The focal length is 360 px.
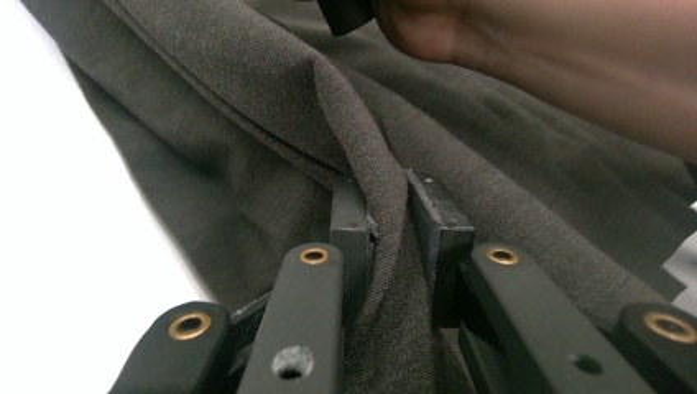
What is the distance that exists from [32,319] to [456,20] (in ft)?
0.613

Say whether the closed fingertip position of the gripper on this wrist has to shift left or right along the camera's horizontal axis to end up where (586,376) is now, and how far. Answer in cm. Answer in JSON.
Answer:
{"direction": "right", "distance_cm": 2.0}

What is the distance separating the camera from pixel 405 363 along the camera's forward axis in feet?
0.252

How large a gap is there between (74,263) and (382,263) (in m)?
0.132

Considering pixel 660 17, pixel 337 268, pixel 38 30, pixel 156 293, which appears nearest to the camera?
pixel 337 268

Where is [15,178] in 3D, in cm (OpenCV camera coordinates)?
(-14.6, -0.8, 15.5)

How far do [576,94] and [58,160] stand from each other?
21.8cm

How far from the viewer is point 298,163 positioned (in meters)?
0.133

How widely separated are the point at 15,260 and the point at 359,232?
0.476 feet

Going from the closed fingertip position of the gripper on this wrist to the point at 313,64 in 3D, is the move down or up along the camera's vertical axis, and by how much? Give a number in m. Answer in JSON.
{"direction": "up", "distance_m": 0.041}

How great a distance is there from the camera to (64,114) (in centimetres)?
17.8

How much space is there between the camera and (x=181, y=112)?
15.9cm

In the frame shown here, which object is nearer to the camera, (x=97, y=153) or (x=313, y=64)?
(x=313, y=64)

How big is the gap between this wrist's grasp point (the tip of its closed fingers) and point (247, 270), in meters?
0.057

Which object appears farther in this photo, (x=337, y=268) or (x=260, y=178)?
(x=260, y=178)

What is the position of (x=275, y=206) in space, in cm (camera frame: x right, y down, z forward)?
(-2.8, 0.3, 13.8)

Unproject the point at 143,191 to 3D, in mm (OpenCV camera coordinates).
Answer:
(-92, -3, 159)

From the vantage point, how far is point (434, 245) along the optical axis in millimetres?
78

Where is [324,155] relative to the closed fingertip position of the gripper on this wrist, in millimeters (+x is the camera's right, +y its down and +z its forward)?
(-18, -16, 11)

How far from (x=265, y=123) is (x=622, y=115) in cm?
12.1

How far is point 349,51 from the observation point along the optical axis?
21.0 cm

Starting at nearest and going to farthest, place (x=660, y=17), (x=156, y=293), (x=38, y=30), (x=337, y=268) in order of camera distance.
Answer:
(x=337, y=268), (x=660, y=17), (x=156, y=293), (x=38, y=30)

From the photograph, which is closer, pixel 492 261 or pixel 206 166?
pixel 492 261

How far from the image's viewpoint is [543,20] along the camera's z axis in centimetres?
11.3

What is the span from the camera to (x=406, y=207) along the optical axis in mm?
97

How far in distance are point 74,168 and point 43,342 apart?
7.8cm

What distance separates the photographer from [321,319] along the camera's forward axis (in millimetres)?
56
